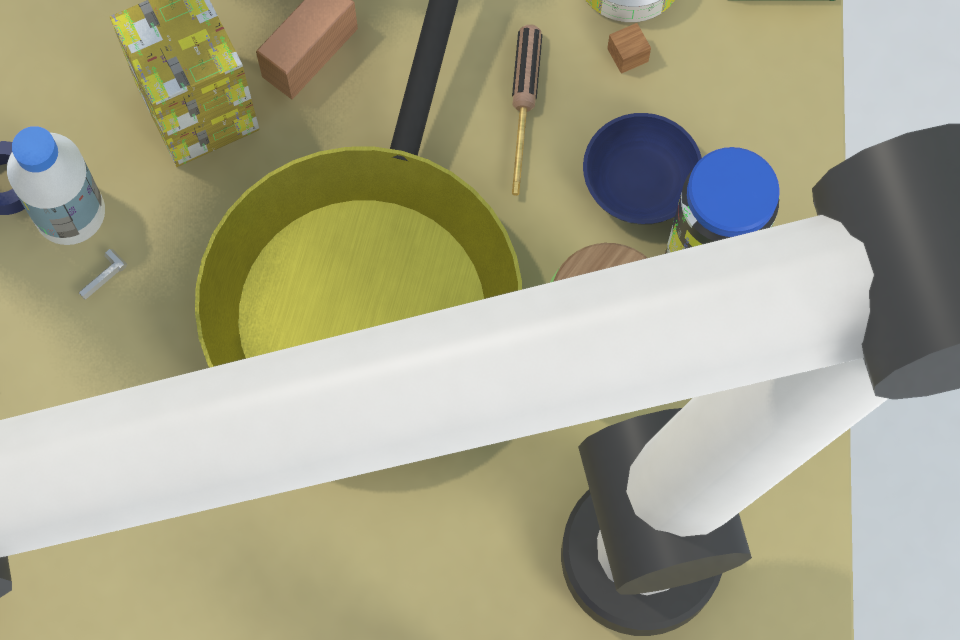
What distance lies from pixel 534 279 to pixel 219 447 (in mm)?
576

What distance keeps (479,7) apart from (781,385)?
0.65 m

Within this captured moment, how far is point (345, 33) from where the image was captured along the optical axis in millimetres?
1464

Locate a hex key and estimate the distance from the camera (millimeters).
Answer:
(105, 275), 1407 millimeters

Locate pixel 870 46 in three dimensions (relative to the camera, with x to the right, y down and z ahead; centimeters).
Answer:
(52.3, -36.7, 249.7)

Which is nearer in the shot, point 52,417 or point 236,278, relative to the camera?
point 52,417

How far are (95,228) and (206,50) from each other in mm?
174

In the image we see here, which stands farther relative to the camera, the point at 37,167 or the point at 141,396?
the point at 37,167

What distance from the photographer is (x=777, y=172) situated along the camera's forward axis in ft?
4.74

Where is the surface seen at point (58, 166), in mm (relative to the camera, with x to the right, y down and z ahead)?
(-301, -109, 1329)

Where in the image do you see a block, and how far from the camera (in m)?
(306, 43), 1.425 m

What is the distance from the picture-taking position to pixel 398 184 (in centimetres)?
141.7

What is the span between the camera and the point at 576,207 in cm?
143.4

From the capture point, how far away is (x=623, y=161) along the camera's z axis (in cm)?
144.2

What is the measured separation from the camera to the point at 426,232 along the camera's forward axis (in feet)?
4.67

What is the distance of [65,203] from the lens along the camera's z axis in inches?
53.27

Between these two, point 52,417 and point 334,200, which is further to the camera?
point 334,200

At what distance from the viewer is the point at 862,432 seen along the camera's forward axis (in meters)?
2.33

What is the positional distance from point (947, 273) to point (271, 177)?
2.339ft
